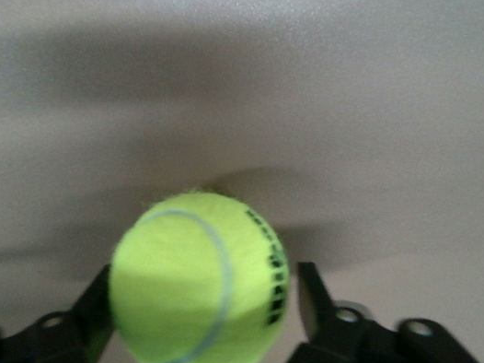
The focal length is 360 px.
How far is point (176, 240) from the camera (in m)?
0.115
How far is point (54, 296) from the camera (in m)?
0.172
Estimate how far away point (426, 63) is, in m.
0.145
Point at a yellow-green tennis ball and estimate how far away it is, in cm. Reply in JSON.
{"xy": [200, 274], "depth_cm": 11.0}
